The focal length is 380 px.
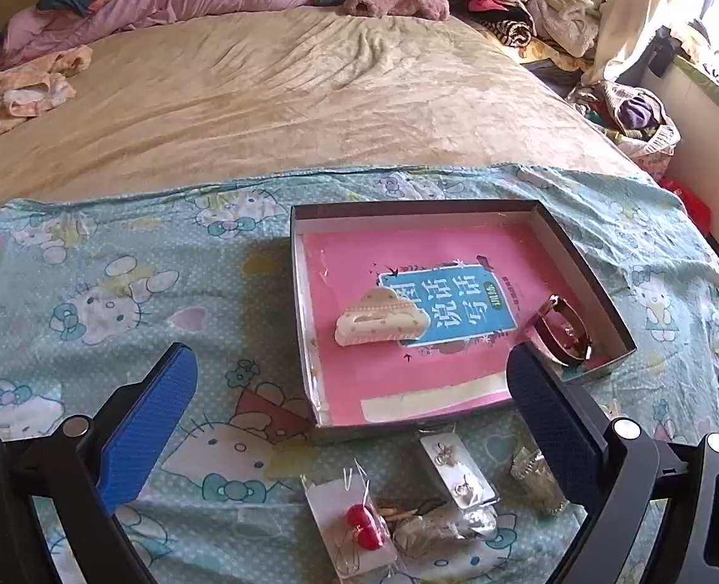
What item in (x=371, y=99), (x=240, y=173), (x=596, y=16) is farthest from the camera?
(x=596, y=16)

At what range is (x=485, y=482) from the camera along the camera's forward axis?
23.7cm

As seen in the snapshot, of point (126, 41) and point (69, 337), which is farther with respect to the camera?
point (126, 41)

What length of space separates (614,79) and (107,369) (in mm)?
2032

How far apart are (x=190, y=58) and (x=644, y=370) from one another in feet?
3.381

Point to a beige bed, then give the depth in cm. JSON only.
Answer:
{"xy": [257, 96], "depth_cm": 58.8}

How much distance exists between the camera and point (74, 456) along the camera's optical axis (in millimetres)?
55

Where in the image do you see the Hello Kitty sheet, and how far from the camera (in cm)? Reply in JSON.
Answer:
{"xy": [40, 320], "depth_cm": 27.2}

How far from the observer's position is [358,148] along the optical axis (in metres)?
0.510

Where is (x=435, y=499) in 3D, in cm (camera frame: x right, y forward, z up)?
(5.6, 25.0, -15.4)

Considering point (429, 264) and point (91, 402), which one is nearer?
point (91, 402)

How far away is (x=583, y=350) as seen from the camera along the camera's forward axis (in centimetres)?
32.1

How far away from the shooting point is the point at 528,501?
0.816 feet

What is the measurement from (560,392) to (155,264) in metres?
0.360

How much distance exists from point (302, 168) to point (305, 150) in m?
0.050

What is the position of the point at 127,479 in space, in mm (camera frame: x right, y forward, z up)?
(-50, 65, -43)

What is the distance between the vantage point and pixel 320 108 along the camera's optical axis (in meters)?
0.579

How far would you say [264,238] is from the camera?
0.381 metres

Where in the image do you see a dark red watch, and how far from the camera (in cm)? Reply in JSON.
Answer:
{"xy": [568, 335], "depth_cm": 34.2}

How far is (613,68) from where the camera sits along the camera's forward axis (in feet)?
4.085

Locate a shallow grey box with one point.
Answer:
(302, 320)
